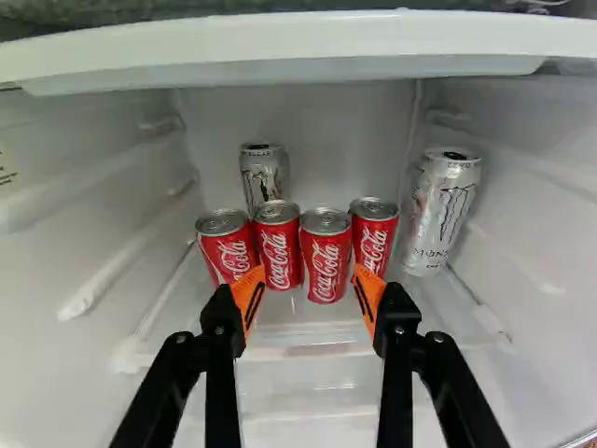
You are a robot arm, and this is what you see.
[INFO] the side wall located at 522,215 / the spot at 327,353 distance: 22 centimetres
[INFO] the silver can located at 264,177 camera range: 28 centimetres
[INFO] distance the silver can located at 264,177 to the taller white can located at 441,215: 21 centimetres
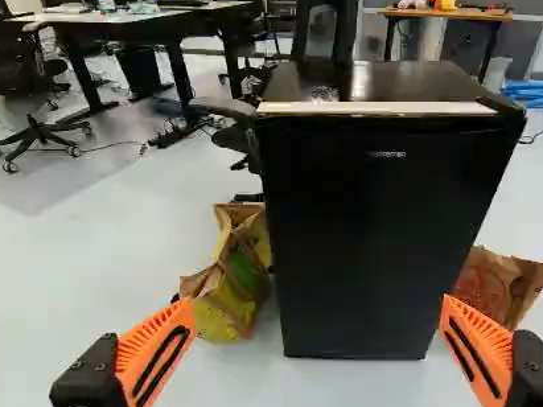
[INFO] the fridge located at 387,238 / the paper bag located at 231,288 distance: 59 centimetres
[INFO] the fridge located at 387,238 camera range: 65 centimetres
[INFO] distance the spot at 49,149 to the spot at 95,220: 114 centimetres
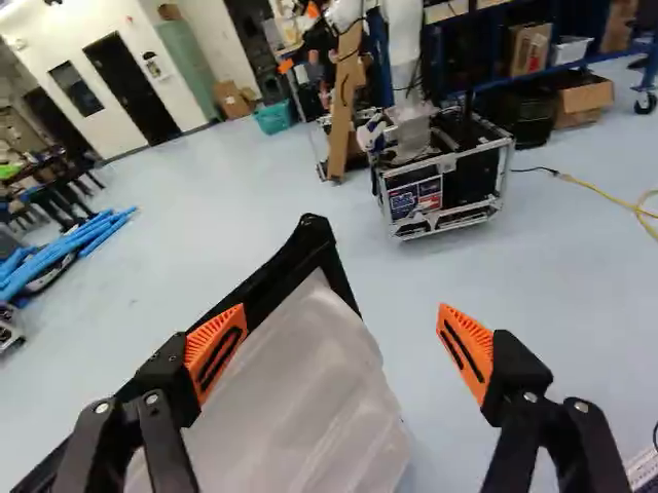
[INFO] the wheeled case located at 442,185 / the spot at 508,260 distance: 46 centimetres
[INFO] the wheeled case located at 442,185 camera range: 112 centimetres
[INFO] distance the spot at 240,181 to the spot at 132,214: 139 centimetres
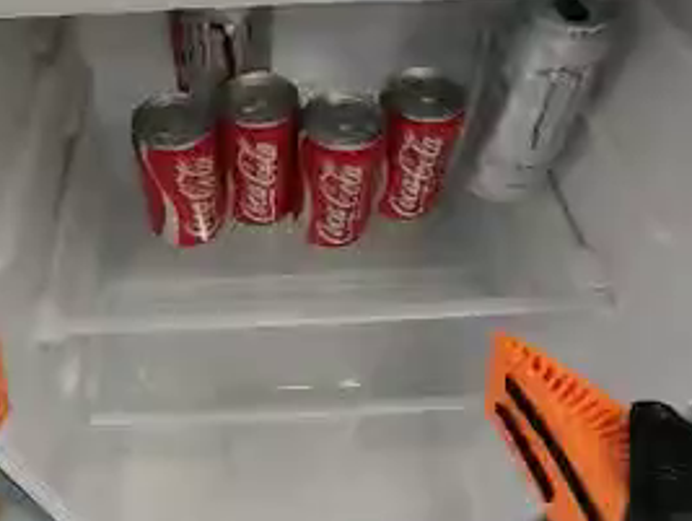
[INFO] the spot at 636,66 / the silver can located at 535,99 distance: 6 centimetres
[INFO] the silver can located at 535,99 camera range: 41 centimetres
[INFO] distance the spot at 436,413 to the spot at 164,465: 30 centimetres
